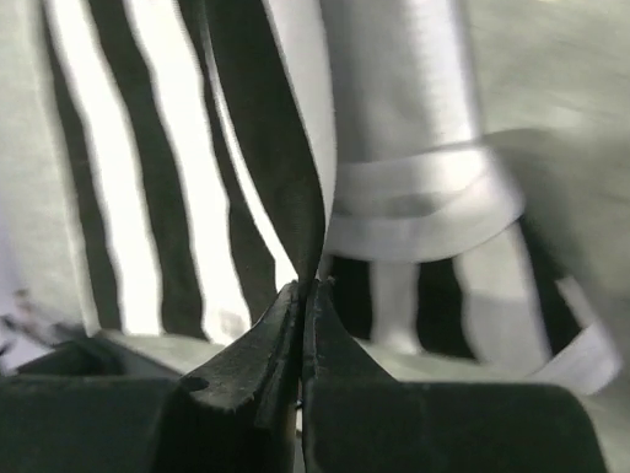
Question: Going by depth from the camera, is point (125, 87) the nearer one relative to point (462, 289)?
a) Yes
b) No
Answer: b

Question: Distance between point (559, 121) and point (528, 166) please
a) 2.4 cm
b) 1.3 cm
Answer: b

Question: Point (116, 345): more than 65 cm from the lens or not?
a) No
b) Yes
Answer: a

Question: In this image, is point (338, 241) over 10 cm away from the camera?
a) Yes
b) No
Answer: a

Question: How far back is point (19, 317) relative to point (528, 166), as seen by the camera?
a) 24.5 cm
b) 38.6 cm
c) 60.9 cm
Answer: c

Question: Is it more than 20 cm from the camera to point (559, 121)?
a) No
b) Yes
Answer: a

